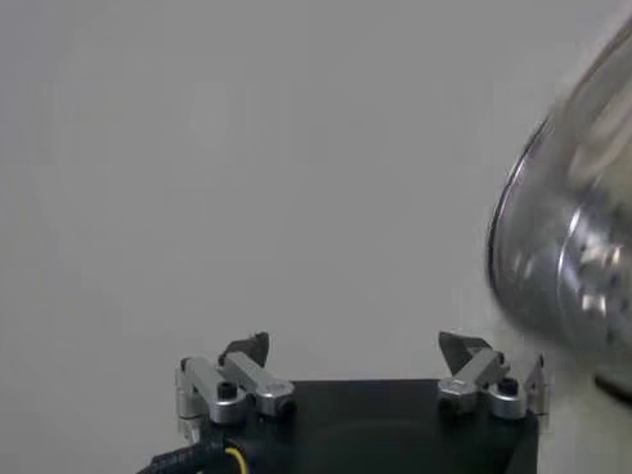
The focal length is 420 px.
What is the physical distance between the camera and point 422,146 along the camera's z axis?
0.56 m

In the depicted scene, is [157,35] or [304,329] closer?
[157,35]

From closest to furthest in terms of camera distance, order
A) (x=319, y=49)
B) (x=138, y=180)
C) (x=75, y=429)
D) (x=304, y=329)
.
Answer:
(x=319, y=49) < (x=138, y=180) < (x=304, y=329) < (x=75, y=429)

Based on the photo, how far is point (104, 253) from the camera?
2.041ft

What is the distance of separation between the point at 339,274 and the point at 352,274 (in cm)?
1.9

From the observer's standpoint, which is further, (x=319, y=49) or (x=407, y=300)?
(x=407, y=300)

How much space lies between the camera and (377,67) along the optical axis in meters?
0.55

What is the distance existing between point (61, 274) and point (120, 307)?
0.315 feet

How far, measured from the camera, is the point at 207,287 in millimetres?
630

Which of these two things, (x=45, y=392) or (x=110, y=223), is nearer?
(x=110, y=223)

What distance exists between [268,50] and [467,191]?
319 mm

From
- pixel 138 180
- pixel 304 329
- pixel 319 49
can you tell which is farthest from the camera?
pixel 304 329

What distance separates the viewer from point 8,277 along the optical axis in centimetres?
63.5

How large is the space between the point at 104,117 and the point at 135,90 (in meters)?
0.06

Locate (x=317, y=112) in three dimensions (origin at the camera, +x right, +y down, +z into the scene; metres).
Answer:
(0.002, -0.164, 0.563)

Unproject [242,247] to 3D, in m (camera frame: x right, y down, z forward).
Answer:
(-0.105, 0.016, 0.613)

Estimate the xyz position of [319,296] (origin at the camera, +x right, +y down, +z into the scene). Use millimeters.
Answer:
(6, 88, 625)

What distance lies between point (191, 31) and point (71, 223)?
31.4 centimetres

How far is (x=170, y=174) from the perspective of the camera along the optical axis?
0.59 metres

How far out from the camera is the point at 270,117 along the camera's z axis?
0.57m

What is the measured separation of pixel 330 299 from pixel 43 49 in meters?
0.50

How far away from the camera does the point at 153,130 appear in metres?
0.57

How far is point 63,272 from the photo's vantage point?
24.89 inches
